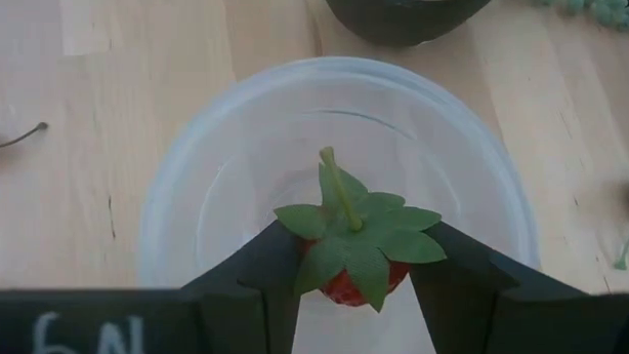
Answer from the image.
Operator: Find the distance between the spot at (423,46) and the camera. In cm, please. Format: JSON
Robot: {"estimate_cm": 19.0}
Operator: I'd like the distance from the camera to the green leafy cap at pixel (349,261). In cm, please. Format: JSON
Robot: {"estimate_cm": 8.2}
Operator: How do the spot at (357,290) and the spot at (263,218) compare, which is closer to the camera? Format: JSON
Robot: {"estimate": "spot at (357,290)"}
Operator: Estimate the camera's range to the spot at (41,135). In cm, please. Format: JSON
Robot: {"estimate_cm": 17.5}
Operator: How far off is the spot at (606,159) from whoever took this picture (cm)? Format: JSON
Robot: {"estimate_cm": 18.1}
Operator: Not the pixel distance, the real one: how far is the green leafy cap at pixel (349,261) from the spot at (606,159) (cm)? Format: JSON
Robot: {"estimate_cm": 18.4}
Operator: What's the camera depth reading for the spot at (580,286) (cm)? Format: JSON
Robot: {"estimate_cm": 16.9}
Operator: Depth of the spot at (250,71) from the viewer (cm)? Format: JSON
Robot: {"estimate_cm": 18.5}
